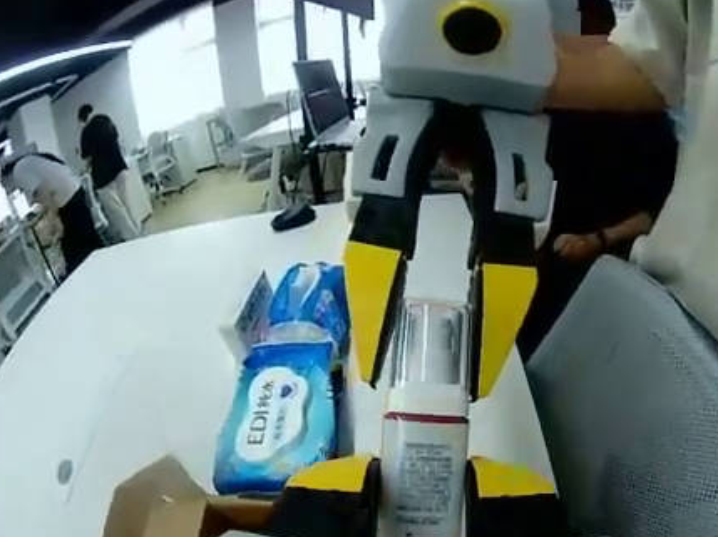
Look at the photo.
Query: distance camera the worktop near column 123, row 345
A rough figure will do.
Result: 503 mm
Query: Pixel column 400, row 211 is how far from the camera? A rough figure will do.
Result: 128 mm
Query: How far are pixel column 400, row 211 and the worktop near column 123, row 345 from each other? A rough figure will do.
Result: 590 mm
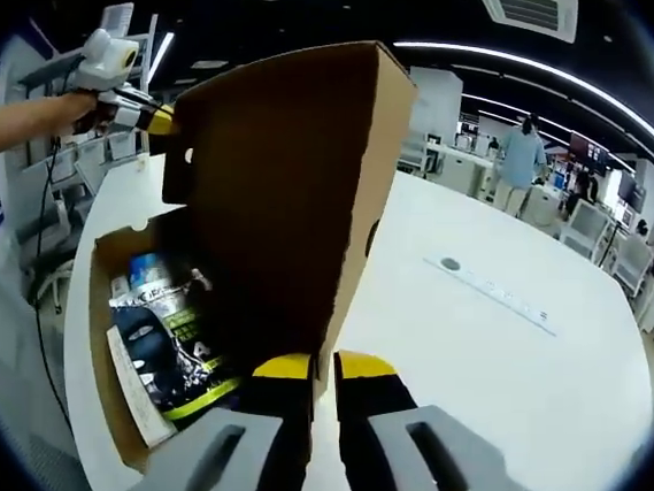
Query: distance camera pixel column 481, row 292
A rough figure will do.
Result: 337 mm
Query: The small round fitting near column 449, row 263 is how far from the camera? A rough figure will do.
Result: 404 mm
Query: How far are the small round fitting near column 449, row 263 and pixel column 154, row 275 from each other? A rough figure will do.
Result: 465 mm
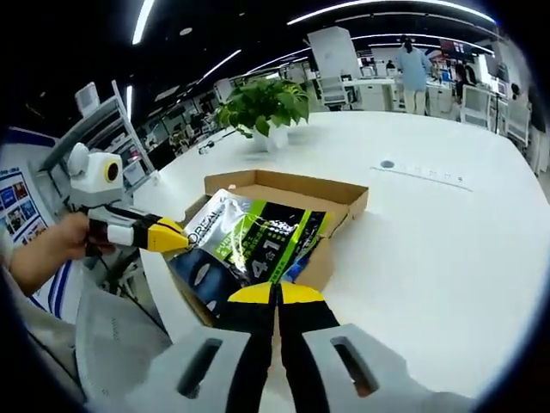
Query: distance camera pixel column 134, row 181
A rough figure will do.
Result: 1732 mm
Query: The white tabletop near column 430, row 233 is how far from the camera? A rough figure will do.
Result: 219 mm
Query: How far are the white tabletop near column 430, row 233 and pixel column 384, row 309 from each other? A rough figure will do.
Result: 155 mm
